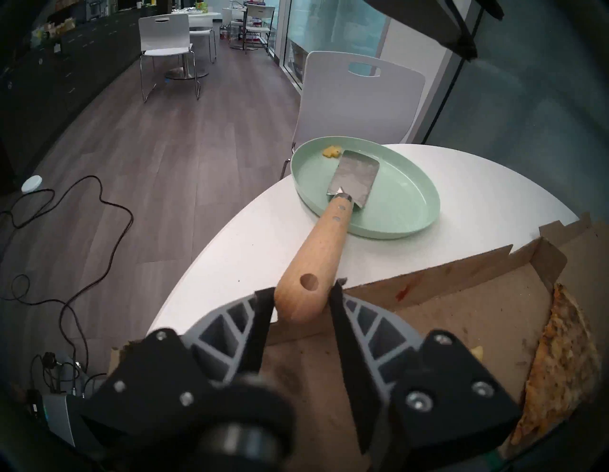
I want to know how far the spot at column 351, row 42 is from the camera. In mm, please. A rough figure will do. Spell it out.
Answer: one thousand six hundred forty-seven millimetres
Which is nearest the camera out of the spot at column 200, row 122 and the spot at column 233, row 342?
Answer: the spot at column 233, row 342
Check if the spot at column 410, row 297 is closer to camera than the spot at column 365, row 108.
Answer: yep
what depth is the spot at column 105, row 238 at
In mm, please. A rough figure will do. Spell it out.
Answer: one thousand thirty millimetres
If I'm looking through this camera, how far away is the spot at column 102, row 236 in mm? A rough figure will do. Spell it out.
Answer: one thousand thirty-two millimetres
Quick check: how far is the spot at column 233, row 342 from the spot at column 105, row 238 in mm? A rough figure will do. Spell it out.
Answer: one thousand three hundred forty-five millimetres
